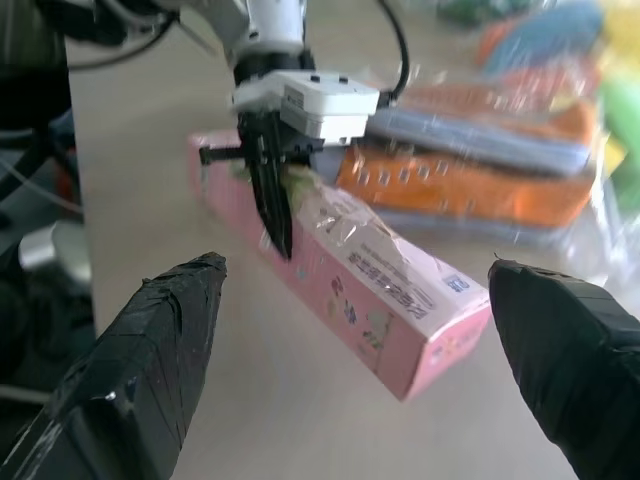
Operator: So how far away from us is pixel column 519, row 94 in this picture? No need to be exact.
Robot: 39 centimeters.
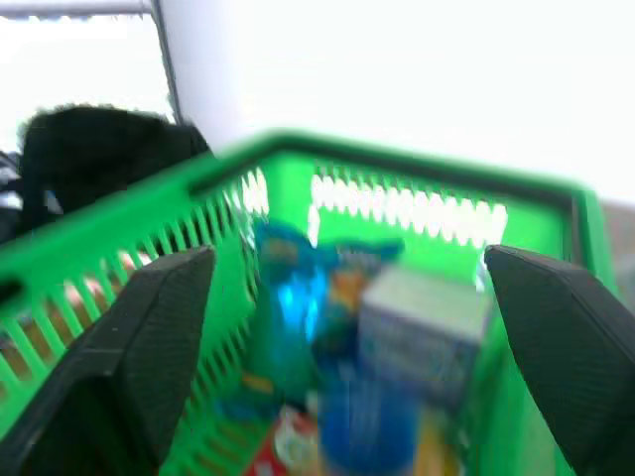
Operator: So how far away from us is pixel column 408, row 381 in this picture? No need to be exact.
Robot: 25 centimeters.
